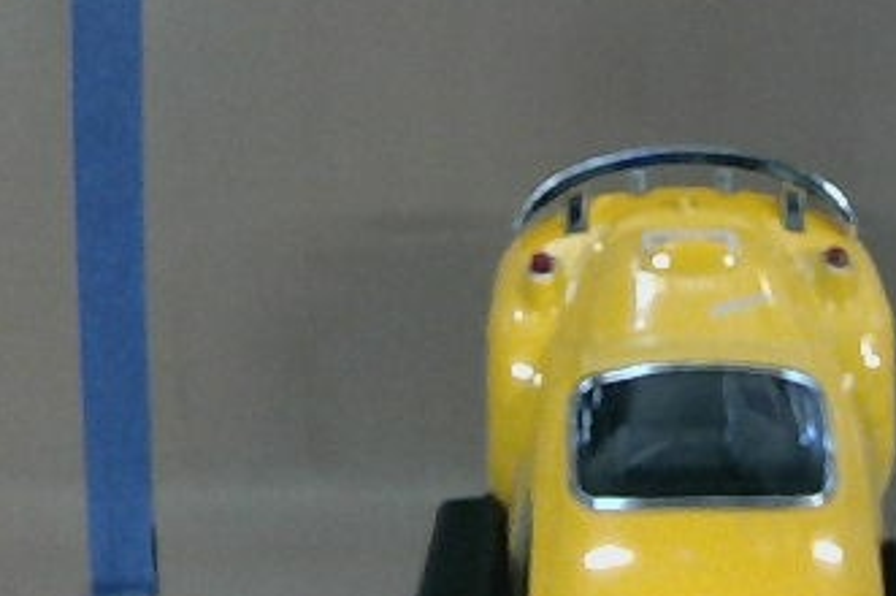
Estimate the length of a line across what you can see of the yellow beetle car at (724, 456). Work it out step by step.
True span ≈ 4.8 cm
Edges: (488, 456), (891, 456)
Span in pixels = 891 − 488 = 403 px
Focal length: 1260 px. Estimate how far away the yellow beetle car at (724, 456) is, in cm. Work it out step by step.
Depth = focal length × true span ÷ span in pixels = 1260 × 4.8 ÷ 403 = 15.0 cm
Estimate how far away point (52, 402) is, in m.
0.193
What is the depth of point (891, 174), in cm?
19.4
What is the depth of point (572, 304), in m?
0.152
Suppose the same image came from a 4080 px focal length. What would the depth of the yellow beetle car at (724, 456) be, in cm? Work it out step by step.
Depth = focal length × true span ÷ span in pixels = 4080 × 4.8 ÷ 403 = 48.6 cm
